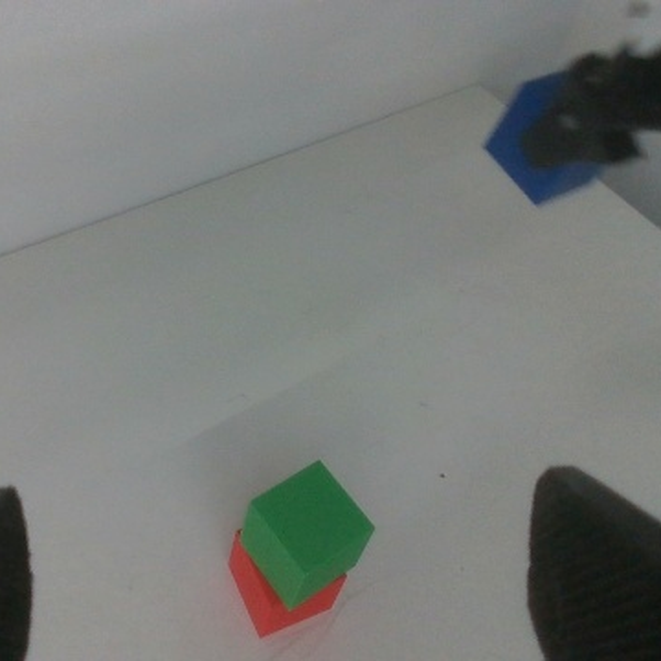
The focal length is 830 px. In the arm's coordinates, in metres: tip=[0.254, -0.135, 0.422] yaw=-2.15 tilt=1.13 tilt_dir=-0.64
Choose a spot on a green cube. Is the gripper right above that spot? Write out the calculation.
Green cube: pixel (305, 526)
Going straight down, the gripper lands: below the image
Offset right in the image ≈ 0.047 m
Offset up in the image ≈ 0.160 m
Image right, in the arm's axes = (cos(yaw), sin(yaw)) = (cos(-2.15), sin(-2.15)) = (-0.547, -0.837)
Image up, in the arm's axes = (-sin(yaw), cos(yaw)) = (0.837, -0.547)
Move = offset right × image right + offset up × image up = 0.047 × (-0.547, -0.837) + 0.160 × (0.837, -0.547) = (0.108, -0.127) m
New position = tip + move = (0.254, -0.135) + (0.108, -0.127) = (0.362, -0.262) m
Distance to move = √(0.108² + (-0.127)²) = 0.167 m
Lined up (within 0.02 m)? 0.167 ≥ 0.02, so no
